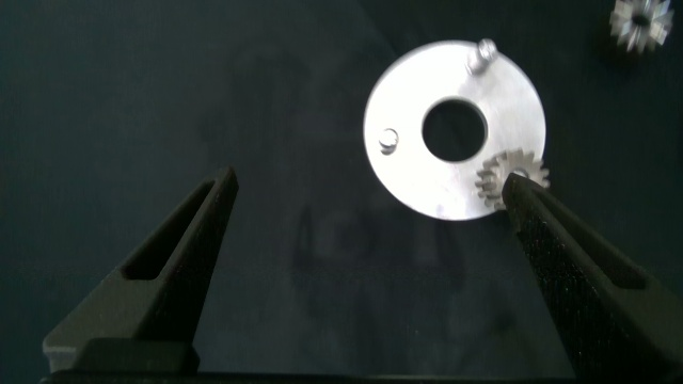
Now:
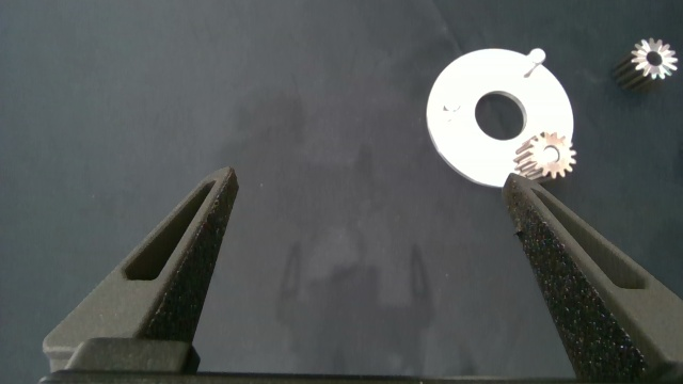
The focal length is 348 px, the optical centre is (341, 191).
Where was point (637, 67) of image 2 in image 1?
[620, 38]
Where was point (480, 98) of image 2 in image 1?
[427, 113]
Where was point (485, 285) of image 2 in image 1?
[460, 336]
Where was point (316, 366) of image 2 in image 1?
out of view
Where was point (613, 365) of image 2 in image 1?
on the gripper
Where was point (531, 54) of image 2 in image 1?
[480, 46]
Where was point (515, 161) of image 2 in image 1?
[479, 186]
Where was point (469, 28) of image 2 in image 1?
[400, 21]
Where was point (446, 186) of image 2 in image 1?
[400, 229]
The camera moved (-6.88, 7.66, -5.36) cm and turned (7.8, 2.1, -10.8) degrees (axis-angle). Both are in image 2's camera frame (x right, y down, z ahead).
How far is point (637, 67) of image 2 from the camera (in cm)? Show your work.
Same point in image 1: (620, 38)
Lens distortion: small
Corrected for the turn = (620, 38) rotated by (-7.8, -2.1, 10.8) degrees = (607, 144)
Disparity in y = 144 - 67 = 77 px
Pixels from centre = 144 - 191 = -47 px
Depth = (focal length * move down - pixels from centre * move ahead) / disparity = (348 * 7.66 - (-47) * (-5.36)) / 77 = (2665.68 - 251.92) / 77 = 2413.76 / 77 = 31.3 cm
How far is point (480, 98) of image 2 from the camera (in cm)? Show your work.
Same point in image 1: (427, 113)
Lens distortion: small
Corrected for the turn = (427, 113) rotated by (-7.8, -2.1, 10.8) degrees = (421, 177)
Disparity in y = 177 - 98 = 79 px
Pixels from centre = 177 - 191 = -14 px
Depth = (focal length * move down - pixels from centre * move ahead) / disparity = (348 * 7.66 - (-14) * (-5.36)) / 79 = (2665.68 - 75.04) / 79 = 2590.64 / 79 = 32.8 cm
